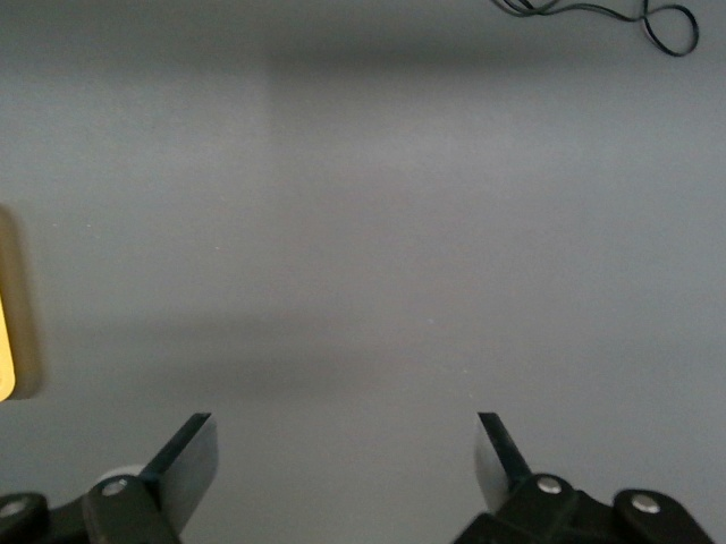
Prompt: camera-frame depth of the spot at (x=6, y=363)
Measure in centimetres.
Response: 56.2 cm.

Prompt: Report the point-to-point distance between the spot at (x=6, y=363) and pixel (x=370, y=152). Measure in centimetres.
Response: 54.1 cm or so.

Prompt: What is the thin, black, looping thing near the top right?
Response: A black cable or cord

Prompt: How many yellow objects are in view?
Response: There is one yellow object, partly in view at the left edge.

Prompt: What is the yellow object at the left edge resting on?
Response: It is resting on a plain grey surface.

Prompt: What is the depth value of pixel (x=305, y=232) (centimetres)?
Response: It's 56.2 cm away.

